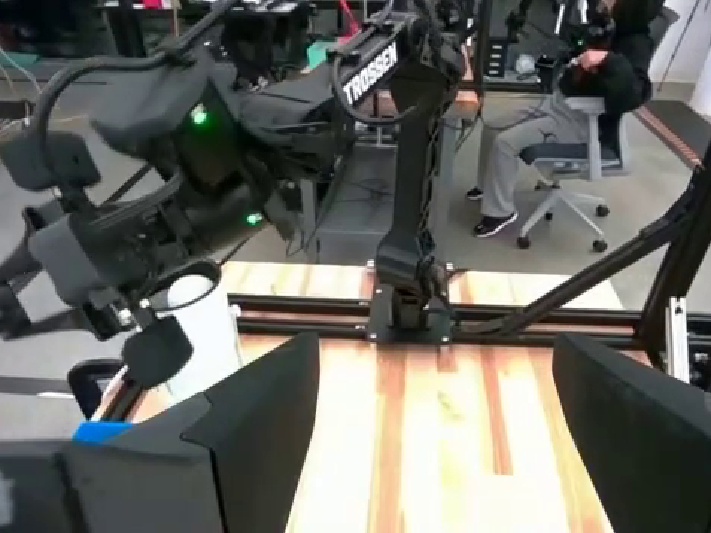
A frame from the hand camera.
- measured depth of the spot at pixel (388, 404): 25.3 inches.
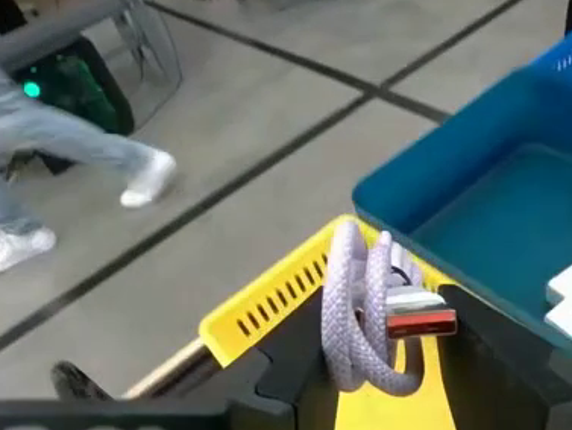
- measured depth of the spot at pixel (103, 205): 85.4 inches.
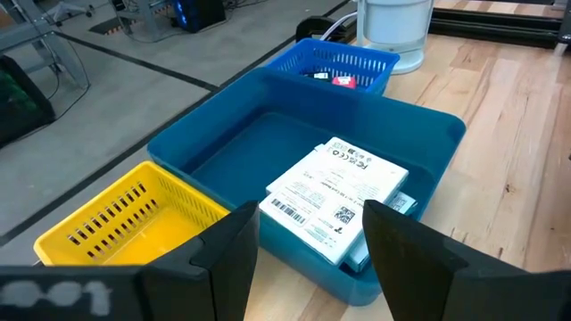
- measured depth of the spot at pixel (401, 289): 3.1 inches.
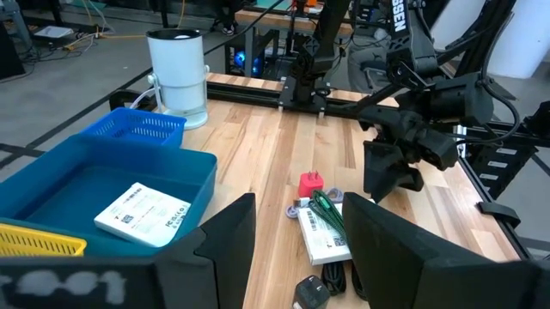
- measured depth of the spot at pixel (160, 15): 198.4 inches.
